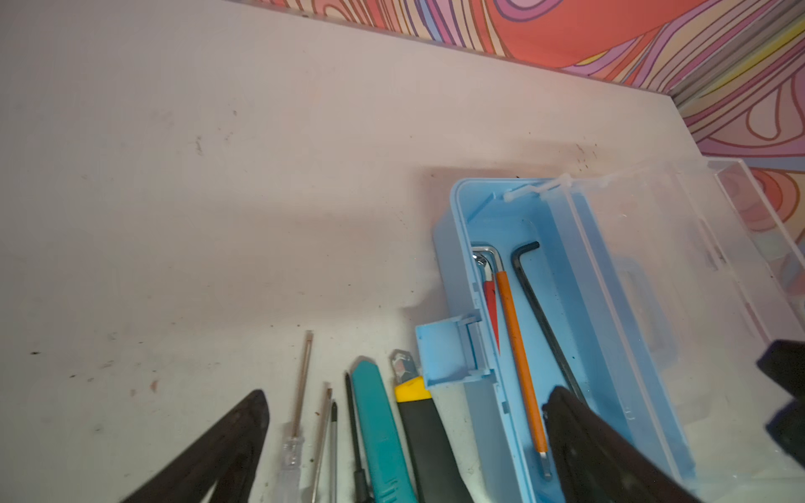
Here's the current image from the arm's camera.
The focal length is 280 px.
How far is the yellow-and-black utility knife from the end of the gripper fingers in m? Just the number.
0.177

